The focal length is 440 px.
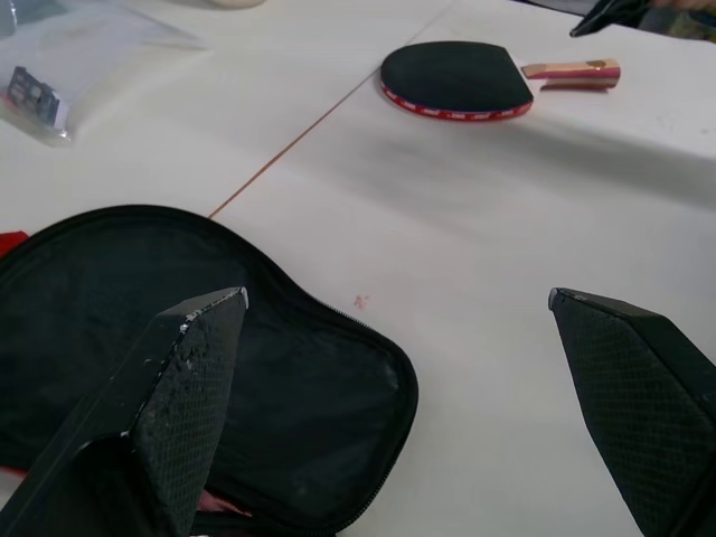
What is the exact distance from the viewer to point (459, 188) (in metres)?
0.359

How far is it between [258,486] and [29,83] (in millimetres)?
421

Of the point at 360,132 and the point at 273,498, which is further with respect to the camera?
the point at 360,132

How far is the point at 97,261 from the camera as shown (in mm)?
290

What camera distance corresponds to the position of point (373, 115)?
1.404 ft

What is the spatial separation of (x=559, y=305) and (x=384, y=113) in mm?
372

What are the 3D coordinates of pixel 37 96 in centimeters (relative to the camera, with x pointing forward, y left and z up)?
(40.0, 29.2, 15.9)

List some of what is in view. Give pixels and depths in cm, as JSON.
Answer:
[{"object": "table tennis paddle", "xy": [457, 79], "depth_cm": 45.5}]

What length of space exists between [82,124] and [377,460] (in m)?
0.400

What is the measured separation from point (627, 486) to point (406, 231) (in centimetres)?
26.1

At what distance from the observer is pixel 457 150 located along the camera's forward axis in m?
0.395

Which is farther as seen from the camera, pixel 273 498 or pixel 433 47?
pixel 433 47

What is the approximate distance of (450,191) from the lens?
35.5 centimetres

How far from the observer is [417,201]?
0.345 m

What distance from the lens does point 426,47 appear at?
504 millimetres

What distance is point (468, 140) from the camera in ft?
1.332

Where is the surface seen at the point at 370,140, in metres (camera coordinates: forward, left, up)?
(0.401, -0.013, 0.118)

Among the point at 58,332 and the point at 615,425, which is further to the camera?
the point at 58,332
